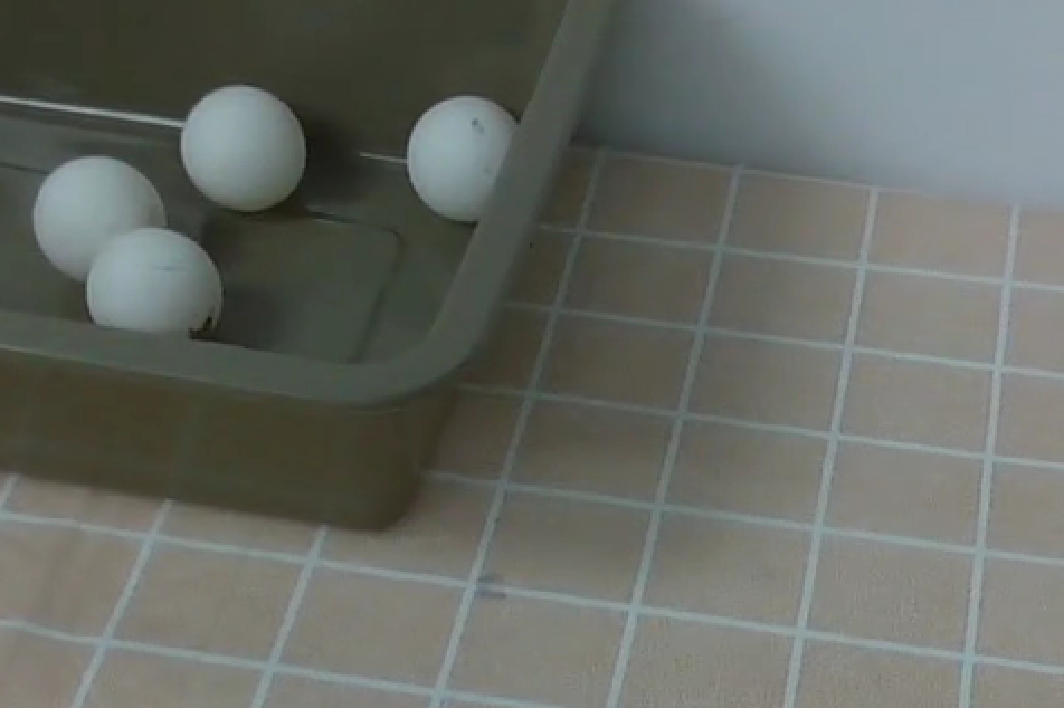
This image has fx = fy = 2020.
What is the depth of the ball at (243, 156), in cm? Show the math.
True span ≈ 4.0 cm
Endpoints: (243, 85), (243, 211)
Apparent span = 211 - 85 = 126 px
Depth = focal length · true span / apparent span = 2020 · 4.0 / 126 = 64.1 cm
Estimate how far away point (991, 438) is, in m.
0.618
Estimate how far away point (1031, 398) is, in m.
0.629
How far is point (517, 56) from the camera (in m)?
0.660
